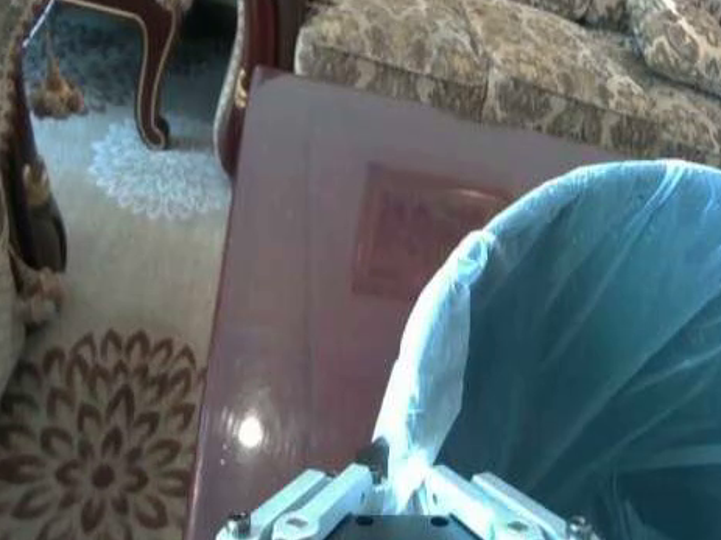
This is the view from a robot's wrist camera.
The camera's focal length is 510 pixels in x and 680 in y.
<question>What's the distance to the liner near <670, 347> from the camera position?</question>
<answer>about 0.226 metres</answer>
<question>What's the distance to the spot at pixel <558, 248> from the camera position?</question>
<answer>about 0.203 metres</answer>
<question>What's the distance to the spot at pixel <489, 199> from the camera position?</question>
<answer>about 0.877 metres</answer>
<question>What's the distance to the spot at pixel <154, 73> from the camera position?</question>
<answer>about 1.472 metres</answer>
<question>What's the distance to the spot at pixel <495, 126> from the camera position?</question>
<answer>about 1.070 metres</answer>
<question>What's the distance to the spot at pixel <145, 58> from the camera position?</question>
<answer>about 1.454 metres</answer>
